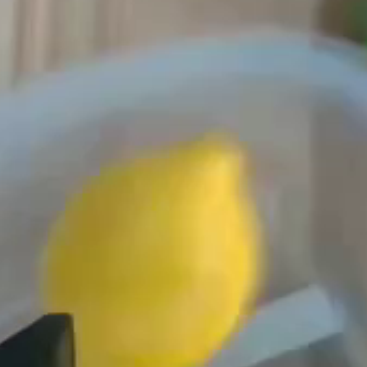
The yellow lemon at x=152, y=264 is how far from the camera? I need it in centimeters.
The depth is 13 cm.
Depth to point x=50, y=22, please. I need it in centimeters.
Approximately 18 cm.
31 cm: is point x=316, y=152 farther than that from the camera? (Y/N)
N.
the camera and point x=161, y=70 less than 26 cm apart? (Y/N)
Y.
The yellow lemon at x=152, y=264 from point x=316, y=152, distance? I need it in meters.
Just about 0.06 m.
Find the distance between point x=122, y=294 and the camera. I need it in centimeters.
Estimated at 13 cm.
